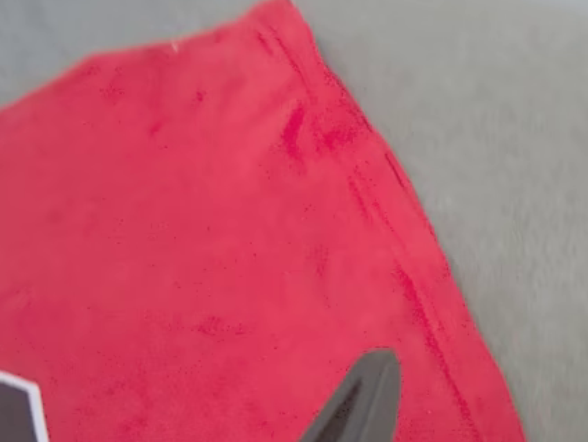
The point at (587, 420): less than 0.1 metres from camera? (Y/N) N
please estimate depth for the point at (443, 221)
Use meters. 0.26 metres
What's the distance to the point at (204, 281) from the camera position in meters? 0.27 metres
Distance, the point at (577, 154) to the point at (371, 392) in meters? 0.22 metres
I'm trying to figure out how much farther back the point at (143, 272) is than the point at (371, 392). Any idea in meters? 0.18 metres
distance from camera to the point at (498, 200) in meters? 0.27 metres
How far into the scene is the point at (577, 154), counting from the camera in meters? 0.28 metres
